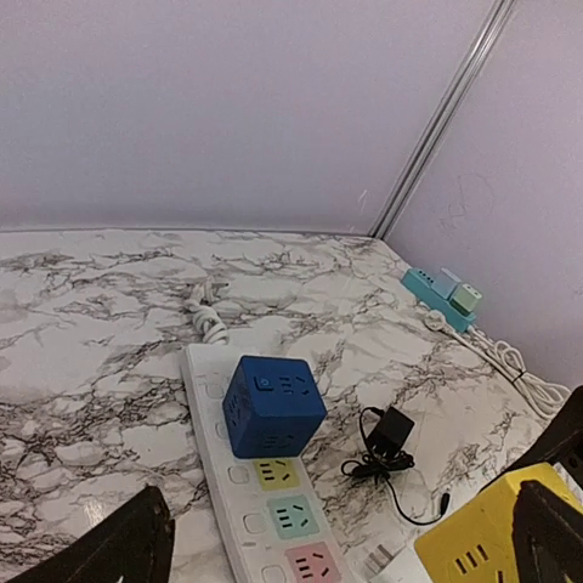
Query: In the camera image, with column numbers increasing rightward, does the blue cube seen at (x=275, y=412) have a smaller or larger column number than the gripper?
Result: smaller
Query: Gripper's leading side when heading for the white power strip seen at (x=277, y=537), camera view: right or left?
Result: left
